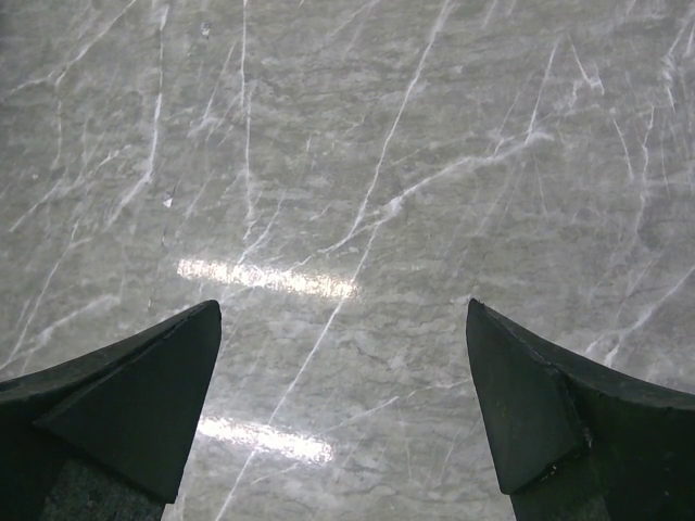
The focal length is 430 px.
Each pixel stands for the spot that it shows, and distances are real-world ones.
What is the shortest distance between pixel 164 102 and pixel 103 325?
244mm

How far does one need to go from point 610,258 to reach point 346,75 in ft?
0.967

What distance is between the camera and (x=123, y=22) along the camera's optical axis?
492 mm

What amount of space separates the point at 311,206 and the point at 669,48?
1.134 ft

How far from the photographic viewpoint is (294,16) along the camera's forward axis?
1.468 ft

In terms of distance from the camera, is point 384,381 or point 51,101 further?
point 51,101

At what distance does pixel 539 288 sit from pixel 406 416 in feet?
0.507

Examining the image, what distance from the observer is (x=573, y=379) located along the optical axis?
0.263ft

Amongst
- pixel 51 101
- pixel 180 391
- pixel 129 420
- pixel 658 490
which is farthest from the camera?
pixel 51 101

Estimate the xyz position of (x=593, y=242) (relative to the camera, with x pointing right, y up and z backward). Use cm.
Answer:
(19.8, 1.3, -35.3)

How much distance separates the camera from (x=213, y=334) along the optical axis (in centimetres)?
14.3

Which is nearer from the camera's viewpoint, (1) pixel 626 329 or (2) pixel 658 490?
(2) pixel 658 490

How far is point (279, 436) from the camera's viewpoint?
0.375 meters

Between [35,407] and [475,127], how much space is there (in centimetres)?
38.9

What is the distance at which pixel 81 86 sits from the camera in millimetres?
487

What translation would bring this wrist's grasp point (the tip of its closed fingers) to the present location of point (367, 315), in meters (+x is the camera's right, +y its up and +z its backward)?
(0.016, -0.032, -0.230)

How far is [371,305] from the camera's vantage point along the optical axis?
38.0 cm

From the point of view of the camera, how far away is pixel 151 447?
10.1 centimetres

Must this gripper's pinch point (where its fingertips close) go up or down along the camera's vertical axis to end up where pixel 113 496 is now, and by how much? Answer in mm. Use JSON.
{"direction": "down", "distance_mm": 30}

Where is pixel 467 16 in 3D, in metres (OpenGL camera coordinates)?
(0.108, 0.234, -0.410)

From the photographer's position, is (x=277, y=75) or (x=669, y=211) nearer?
(x=669, y=211)

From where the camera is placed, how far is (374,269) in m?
0.385

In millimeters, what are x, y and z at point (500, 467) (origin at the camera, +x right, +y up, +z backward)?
(38, -56, -113)

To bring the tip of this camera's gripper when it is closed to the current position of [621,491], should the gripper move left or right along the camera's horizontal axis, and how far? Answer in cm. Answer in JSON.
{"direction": "right", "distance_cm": 4.6}

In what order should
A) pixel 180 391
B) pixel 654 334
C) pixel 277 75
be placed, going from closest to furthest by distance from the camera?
pixel 180 391, pixel 654 334, pixel 277 75

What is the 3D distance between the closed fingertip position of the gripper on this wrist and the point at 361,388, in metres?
0.239

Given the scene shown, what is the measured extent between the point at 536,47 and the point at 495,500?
0.396 metres
